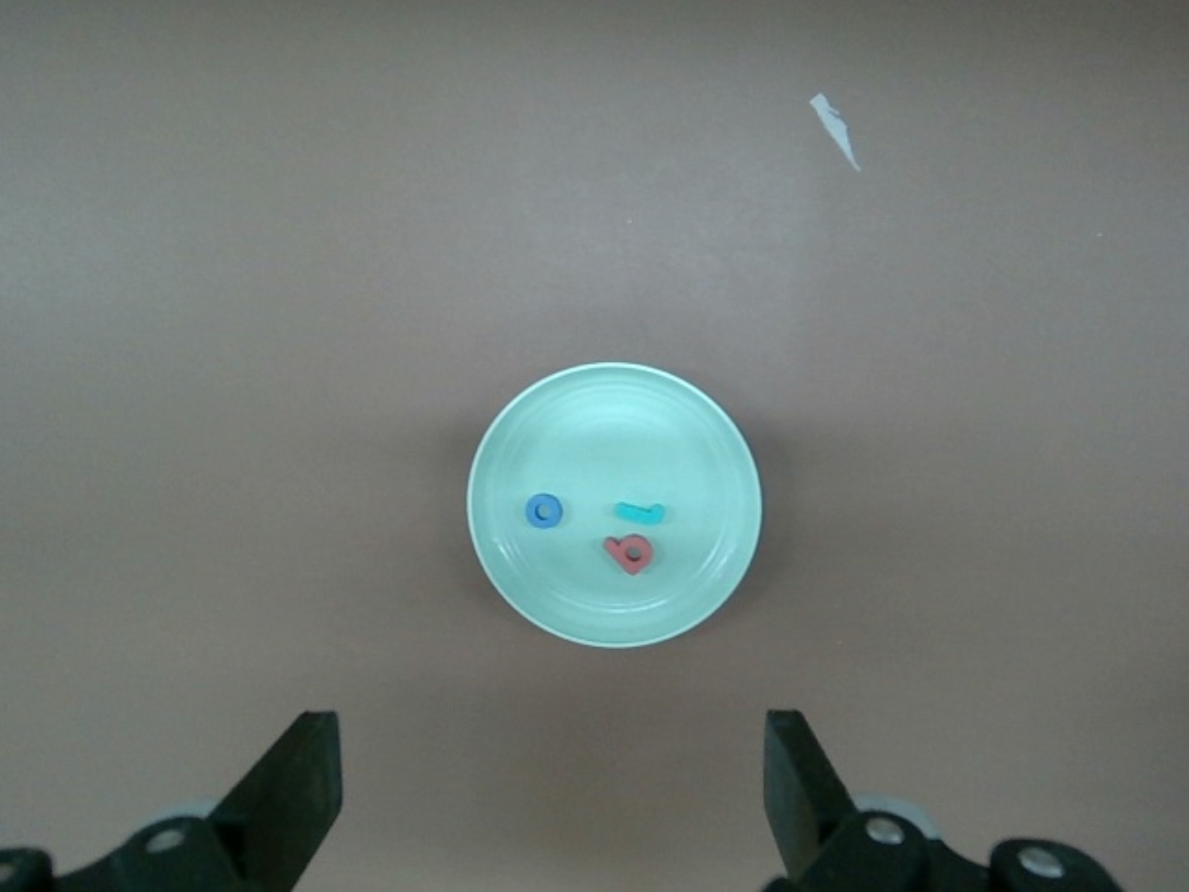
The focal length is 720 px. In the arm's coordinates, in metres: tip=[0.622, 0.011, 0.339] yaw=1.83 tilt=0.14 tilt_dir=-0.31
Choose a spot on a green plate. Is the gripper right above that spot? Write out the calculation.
Green plate: at (697, 437)
Spot straight below the gripper: (622, 442)
Offset right in the picture ≈ 0.051 m
Offset up in the picture ≈ 0.004 m
Picture right, in the arm's axes = (cos(yaw), sin(yaw)) = (cos(1.83), sin(1.83)) = (-0.256, 0.967)
Picture up, in the arm's axes = (-sin(yaw), cos(yaw)) = (-0.967, -0.256)
Move = offset right · picture right + offset up · picture up = 0.051 · (-0.256, 0.967) + 0.004 · (-0.967, -0.256) = (-0.017, 0.048) m
Goal = tip + move = (0.622, 0.011) + (-0.017, 0.048) = (0.605, 0.059) m
Distance to move = √((-0.017)² + 0.048²) = 0.051 m
Lined up (within 0.02 m)? 0.051 ≥ 0.02, so no
